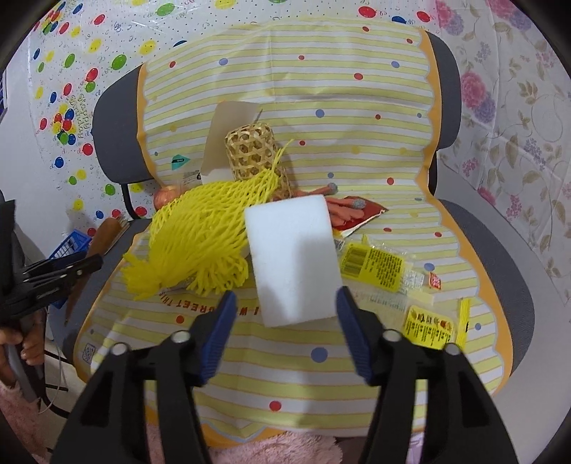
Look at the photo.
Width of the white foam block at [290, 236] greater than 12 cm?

no

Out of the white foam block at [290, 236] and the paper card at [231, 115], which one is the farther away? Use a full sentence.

Of the white foam block at [290, 236] and the paper card at [231, 115], the more remote from the camera is the paper card.

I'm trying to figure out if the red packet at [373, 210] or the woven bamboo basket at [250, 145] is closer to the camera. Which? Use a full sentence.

Weighing the red packet at [373, 210] against the woven bamboo basket at [250, 145] for camera distance, the nearer is the woven bamboo basket.

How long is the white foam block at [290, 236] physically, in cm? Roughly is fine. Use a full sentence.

A ruler laid along the white foam block at [290, 236] would read about 10 cm.

